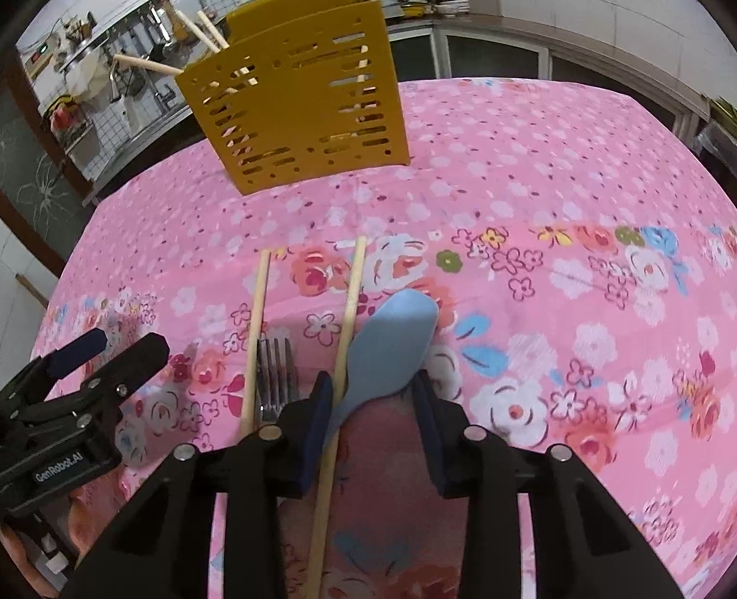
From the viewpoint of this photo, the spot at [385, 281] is 6 in away.
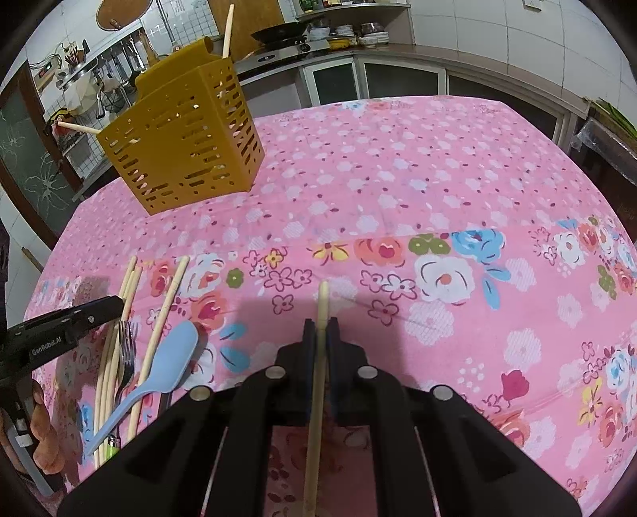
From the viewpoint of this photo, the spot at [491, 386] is 3 in away.
